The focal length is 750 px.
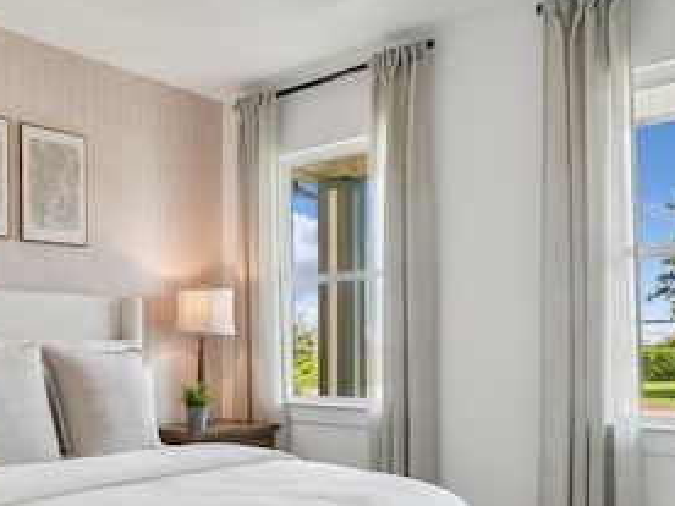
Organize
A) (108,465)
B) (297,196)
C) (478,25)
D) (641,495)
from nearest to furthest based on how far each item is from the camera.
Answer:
(108,465)
(641,495)
(478,25)
(297,196)

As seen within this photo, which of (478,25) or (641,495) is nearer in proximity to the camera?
(641,495)

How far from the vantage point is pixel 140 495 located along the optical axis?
211 cm

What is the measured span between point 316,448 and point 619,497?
164cm

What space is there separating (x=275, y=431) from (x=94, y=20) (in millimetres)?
2310

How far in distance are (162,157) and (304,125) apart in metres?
0.84

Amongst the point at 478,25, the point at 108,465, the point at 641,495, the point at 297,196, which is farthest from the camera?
the point at 297,196

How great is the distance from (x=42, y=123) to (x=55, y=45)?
0.41 m

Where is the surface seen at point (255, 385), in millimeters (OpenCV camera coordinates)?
(-496, 792, 4426)

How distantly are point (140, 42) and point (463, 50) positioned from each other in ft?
5.17

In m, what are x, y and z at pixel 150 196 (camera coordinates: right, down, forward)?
(-1.09, -0.32, 4.32)

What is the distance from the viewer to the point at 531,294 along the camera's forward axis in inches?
141

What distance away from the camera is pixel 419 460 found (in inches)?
145

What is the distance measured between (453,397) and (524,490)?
531 millimetres

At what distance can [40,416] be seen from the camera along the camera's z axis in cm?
261

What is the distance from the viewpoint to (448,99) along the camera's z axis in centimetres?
391

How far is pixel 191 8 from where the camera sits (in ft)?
11.4

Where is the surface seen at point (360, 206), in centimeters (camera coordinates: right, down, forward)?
(11, -25, 457)

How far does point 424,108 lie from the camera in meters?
3.90

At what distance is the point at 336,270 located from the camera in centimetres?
448

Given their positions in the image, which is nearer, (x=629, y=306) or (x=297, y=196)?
(x=629, y=306)

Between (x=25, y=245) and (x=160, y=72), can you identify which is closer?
(x=25, y=245)

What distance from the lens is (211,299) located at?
4138 millimetres
